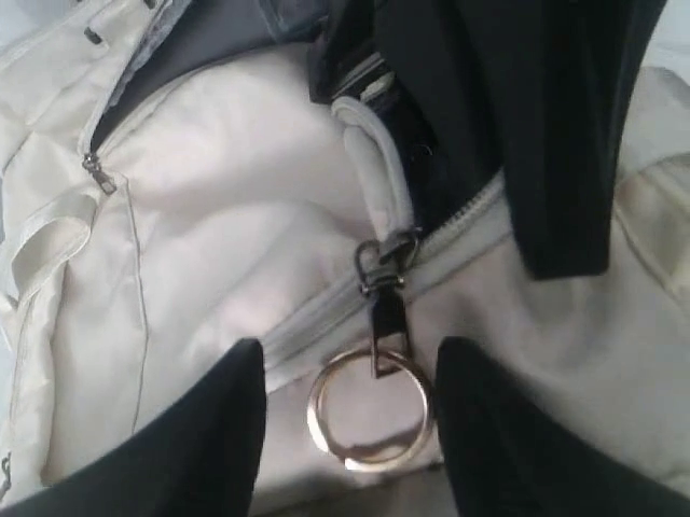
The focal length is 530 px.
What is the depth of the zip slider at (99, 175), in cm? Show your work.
Actual size ≈ 3.4 cm
Edges: (86, 155), (111, 193)
Size in pixels = √((111 - 86)² + (193 - 155)²) = 45 px
Depth = focal length · actual size / size in pixels = 530 · 3.4 / 45 = 40.0 cm
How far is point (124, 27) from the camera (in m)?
0.33
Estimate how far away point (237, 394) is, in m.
0.10
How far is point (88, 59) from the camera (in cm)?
33.3
